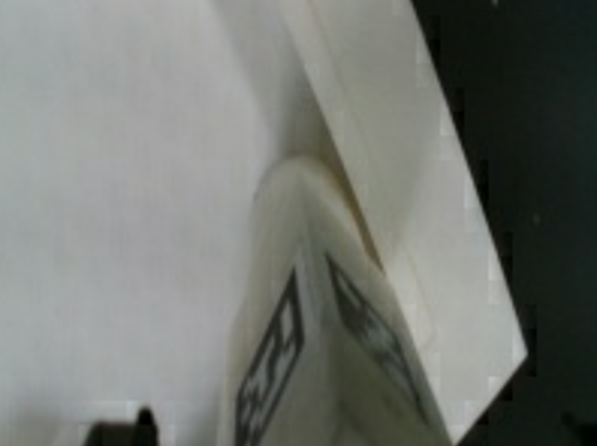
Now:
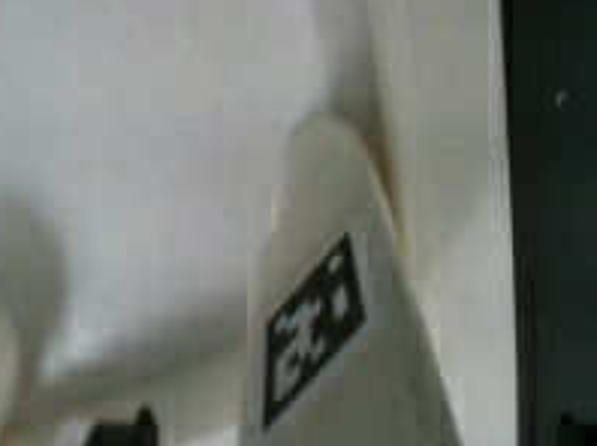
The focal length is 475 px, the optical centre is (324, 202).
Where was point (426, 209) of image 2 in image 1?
[378, 188]
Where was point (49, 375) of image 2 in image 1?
out of view
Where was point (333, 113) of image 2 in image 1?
[286, 157]
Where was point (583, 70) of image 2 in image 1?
out of view
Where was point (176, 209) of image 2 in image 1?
[167, 339]
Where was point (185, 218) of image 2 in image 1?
[177, 342]
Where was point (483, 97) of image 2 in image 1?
[404, 52]
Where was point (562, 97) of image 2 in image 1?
out of view
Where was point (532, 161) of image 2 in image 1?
[483, 72]
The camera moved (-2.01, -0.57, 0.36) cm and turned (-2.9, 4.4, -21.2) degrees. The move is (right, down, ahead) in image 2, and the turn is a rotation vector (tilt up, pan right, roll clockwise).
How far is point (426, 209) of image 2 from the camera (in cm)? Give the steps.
In image 1: (378, 188)
Lens distortion: small
With the camera's turn undone = (378, 188) rotated by (2.9, -4.4, 21.2) degrees = (348, 178)
Parallax in x = 348 − 426 = -78 px
Pixels from centre = 348 − 324 = 24 px
Depth = (focal length × move right − pixels from centre × move ahead) ÷ parallax = (475 × (-2.01) − 24 × 0.36) ÷ (-78) = (-954.75 − 8.64) ÷ (-78) = -963.39 ÷ (-78) = 12.4 cm
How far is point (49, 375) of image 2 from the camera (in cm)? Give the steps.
In image 1: out of view, so can't triangulate
Depth ≈ 14.9 cm
